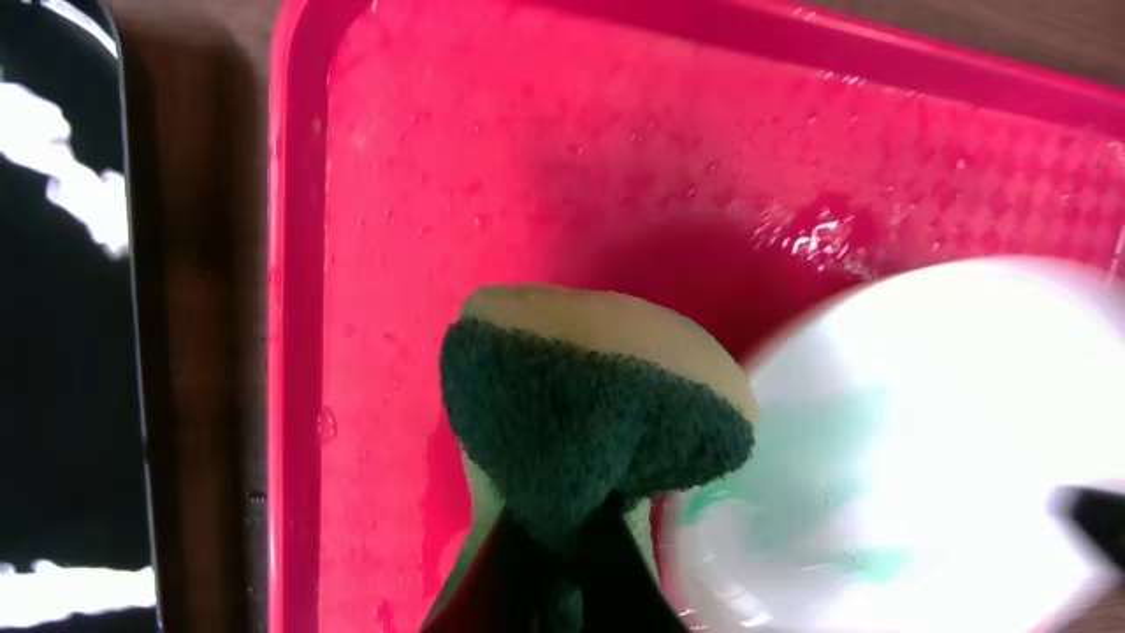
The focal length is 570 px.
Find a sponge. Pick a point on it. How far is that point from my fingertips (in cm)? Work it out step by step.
Where the fingertips would meet: at (559, 520), depth ~ 9.5 cm
Sponge: at (595, 392), depth ~ 7.9 cm
Forward = object depth - fingertip depth = 7.9 - 9.5 = -1.6 cm
Right of the fingertips ~ 0.5 cm
Down from the fingertips ~ -2.3 cm
Distance = sqrt(forward**2 + right**2 + down**2) = sqrt((-1.6)**2 + 0.5**2 + (-2.3)**2) = 2.8 cm
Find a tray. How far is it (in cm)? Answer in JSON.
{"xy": [716, 157], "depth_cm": 20.9}
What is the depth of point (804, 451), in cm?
21.5
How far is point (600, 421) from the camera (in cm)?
7.9
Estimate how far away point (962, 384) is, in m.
0.216
